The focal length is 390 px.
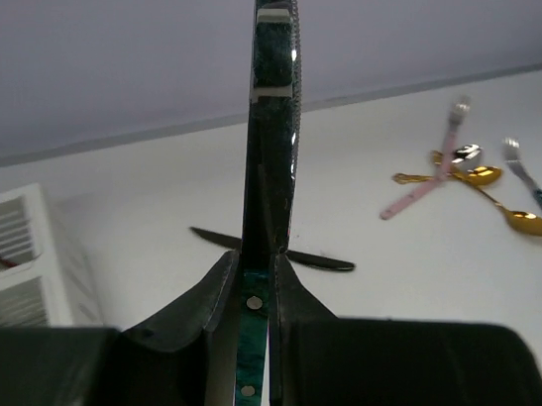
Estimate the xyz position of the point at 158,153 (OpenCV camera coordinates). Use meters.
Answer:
(-0.167, -0.072, 0.574)

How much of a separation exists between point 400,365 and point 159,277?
0.462 meters

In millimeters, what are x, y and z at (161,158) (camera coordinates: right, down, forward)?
(-161, -64, 568)

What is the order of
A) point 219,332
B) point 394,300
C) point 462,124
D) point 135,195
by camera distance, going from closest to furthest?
point 219,332 → point 394,300 → point 135,195 → point 462,124

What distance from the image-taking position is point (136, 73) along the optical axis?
53.3 cm

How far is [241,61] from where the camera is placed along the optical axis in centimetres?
57.3

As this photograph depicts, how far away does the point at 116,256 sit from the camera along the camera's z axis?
474 millimetres

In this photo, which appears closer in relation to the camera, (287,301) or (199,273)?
(287,301)

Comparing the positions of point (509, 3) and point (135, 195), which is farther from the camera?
point (509, 3)

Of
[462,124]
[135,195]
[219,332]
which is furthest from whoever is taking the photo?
[462,124]

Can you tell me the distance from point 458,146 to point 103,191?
21.50 inches

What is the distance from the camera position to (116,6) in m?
0.455

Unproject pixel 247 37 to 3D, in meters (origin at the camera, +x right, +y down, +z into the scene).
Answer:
(-0.033, -0.230, 0.543)

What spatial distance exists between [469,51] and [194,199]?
56.5cm

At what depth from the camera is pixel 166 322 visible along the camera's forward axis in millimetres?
80

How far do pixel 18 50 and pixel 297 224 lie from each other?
0.400m

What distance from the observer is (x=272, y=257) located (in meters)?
0.128

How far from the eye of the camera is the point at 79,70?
1.650 ft

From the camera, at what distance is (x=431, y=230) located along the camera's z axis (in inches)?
20.94

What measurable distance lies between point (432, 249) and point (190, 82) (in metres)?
0.413

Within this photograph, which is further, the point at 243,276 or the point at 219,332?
the point at 243,276

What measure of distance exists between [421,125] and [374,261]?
0.284 metres

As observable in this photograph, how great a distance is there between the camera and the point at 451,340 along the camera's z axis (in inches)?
1.29
